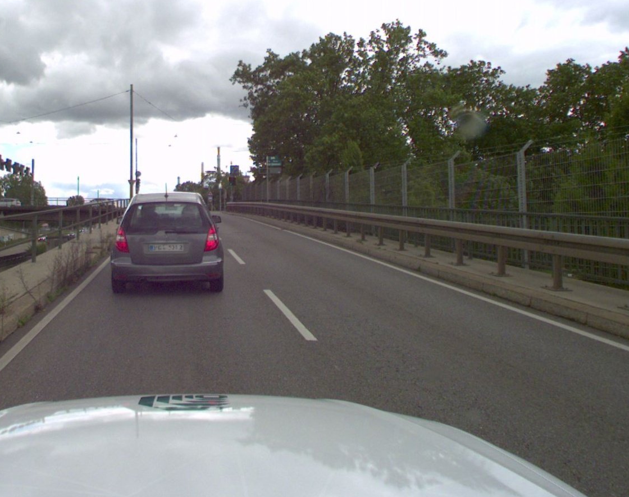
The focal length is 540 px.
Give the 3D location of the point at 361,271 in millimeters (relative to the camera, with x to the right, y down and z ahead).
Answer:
(795, 418, 11120)

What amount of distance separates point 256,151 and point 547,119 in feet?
109

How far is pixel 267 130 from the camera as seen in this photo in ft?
118

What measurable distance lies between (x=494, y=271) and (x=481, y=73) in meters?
56.4

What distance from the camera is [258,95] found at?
45757 millimetres

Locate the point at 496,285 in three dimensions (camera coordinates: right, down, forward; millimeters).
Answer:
(2527, 490, 9068)

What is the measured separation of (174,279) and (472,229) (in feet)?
18.5

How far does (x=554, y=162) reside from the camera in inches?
399

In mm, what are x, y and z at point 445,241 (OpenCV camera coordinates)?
(2770, -205, 13541)

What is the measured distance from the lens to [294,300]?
8075mm

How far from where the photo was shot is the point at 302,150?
3682cm

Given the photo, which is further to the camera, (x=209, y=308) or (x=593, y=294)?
(x=593, y=294)

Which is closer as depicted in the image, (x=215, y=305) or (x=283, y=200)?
(x=215, y=305)

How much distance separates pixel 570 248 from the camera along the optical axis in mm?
8324

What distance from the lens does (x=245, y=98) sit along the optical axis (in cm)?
4257

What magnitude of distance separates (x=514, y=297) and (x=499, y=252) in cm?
154

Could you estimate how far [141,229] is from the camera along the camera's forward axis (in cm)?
770

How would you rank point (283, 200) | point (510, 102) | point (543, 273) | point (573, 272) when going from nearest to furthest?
point (573, 272), point (543, 273), point (283, 200), point (510, 102)

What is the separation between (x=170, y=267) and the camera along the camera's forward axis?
7.74 m

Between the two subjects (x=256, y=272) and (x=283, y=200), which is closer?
(x=256, y=272)

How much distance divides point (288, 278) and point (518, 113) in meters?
58.6

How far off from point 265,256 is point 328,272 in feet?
8.75

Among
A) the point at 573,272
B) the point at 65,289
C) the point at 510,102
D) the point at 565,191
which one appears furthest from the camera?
the point at 510,102
